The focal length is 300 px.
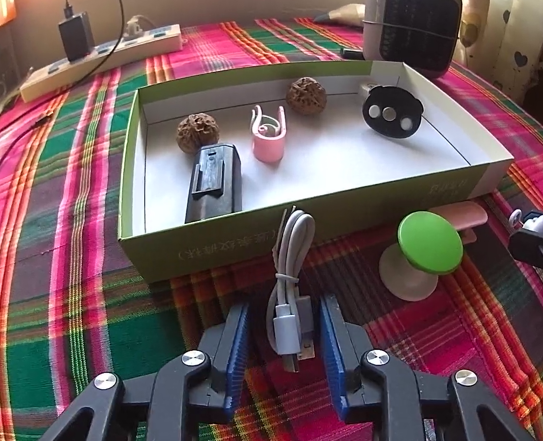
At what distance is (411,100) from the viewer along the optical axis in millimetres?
195

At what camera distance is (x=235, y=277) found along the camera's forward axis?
138 millimetres

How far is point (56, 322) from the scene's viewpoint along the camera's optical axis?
0.388ft

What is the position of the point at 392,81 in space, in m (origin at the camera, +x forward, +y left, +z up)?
(0.250, -0.117, 0.137)

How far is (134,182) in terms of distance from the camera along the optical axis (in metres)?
0.150

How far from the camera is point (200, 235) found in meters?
0.116

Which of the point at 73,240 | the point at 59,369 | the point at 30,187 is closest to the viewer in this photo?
the point at 59,369

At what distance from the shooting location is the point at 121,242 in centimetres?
10.6

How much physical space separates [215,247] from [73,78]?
37.5cm

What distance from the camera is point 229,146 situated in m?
0.167

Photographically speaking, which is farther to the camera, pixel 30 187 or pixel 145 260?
pixel 30 187

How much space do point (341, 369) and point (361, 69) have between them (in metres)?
0.248

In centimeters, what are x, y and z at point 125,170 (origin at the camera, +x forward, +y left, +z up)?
(13.4, 7.3, 2.5)

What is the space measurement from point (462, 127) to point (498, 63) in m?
0.791

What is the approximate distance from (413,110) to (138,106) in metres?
0.205

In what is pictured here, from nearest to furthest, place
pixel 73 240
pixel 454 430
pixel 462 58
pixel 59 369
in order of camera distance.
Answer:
pixel 454 430 < pixel 59 369 < pixel 73 240 < pixel 462 58

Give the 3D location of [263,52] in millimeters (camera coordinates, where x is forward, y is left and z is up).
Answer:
(329, 12, 210)

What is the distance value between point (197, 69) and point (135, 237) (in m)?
0.251

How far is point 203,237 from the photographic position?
0.118 m

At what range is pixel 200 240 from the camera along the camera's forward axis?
0.119 meters

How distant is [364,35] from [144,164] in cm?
27.8

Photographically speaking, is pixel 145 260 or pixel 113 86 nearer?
pixel 145 260
